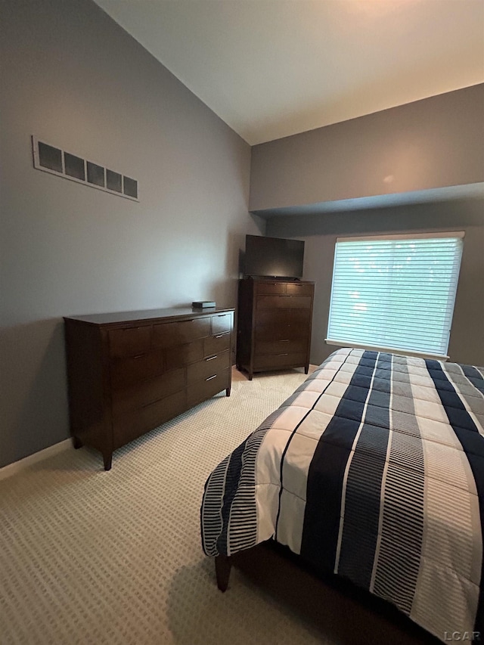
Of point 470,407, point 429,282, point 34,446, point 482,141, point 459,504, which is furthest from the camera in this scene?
point 429,282

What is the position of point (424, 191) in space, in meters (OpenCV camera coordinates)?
(1.85, -1.33, 2.62)

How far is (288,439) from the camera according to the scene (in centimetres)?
99

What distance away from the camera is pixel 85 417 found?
1816 millimetres

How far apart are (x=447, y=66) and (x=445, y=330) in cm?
252

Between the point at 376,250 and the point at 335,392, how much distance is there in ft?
8.86

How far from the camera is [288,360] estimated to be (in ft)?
11.5

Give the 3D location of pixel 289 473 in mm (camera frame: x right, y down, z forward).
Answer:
(165, 528, 904)

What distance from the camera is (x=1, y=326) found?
1.53m

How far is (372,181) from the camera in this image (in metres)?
2.79

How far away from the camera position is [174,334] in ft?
6.68

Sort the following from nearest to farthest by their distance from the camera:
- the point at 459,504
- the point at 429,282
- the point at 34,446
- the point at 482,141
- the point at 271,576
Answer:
the point at 459,504, the point at 271,576, the point at 34,446, the point at 482,141, the point at 429,282

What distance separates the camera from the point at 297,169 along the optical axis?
3.19m

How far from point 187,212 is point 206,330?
1289mm

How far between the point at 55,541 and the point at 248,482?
3.60 ft

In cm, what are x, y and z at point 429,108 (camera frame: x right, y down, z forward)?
(180, -205, 248)

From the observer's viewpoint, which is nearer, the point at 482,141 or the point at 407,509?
the point at 407,509

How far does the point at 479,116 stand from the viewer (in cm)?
230

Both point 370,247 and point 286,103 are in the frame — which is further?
point 370,247

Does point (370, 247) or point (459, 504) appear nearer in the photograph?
point (459, 504)

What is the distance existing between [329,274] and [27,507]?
3740 millimetres

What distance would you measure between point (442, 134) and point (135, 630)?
3.98 meters

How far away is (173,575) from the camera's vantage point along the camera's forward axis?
112 centimetres
